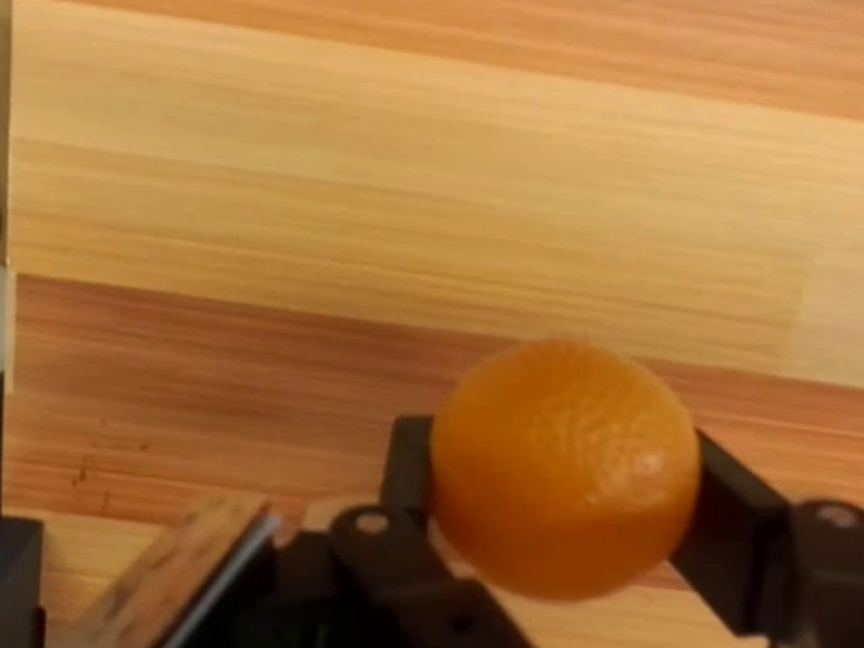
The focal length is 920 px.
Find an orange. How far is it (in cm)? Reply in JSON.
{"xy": [564, 469], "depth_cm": 13.8}
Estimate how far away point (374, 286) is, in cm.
21.7
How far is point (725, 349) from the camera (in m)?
0.222
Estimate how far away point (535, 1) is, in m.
0.198
